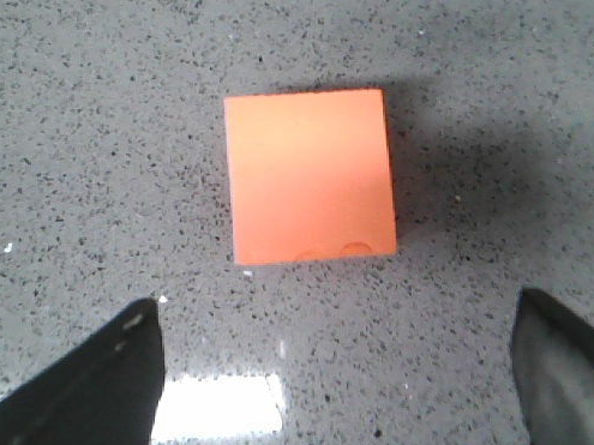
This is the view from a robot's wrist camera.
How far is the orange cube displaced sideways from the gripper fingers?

left: 0.014 m

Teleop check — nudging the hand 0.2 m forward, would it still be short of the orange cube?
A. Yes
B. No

B. No

